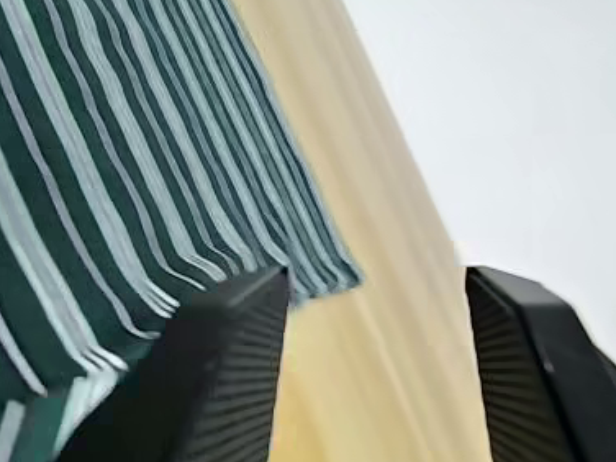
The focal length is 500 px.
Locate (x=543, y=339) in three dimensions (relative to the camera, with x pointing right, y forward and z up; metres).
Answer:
(0.032, 0.066, -0.015)

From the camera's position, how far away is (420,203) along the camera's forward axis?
25.23 inches

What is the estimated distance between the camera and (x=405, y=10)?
0.652 metres

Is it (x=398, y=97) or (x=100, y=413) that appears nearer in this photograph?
(x=100, y=413)

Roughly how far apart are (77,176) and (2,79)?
4.3cm

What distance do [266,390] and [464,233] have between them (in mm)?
610

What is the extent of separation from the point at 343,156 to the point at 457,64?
0.857 ft

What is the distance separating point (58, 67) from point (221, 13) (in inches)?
8.01

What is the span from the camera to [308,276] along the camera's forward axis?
33.7 centimetres

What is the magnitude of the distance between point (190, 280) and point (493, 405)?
0.582ft

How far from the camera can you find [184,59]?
31.9 cm

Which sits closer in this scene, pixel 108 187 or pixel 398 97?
pixel 108 187

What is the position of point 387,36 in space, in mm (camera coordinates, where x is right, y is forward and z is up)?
(106, 664, 258)

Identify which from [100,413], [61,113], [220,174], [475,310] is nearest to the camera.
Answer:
[100,413]

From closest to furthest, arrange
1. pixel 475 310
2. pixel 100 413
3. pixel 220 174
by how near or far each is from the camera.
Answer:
1. pixel 100 413
2. pixel 475 310
3. pixel 220 174

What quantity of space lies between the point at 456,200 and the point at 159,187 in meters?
0.489

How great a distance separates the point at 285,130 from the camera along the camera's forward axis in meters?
0.406

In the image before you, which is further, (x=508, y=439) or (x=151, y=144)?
(x=151, y=144)

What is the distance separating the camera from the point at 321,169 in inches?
17.02

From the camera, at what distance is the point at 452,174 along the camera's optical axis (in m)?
0.652

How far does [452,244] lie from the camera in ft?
2.192

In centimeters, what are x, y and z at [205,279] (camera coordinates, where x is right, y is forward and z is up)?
(-5.0, 24.5, -2.4)

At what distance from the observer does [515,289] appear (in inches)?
3.13
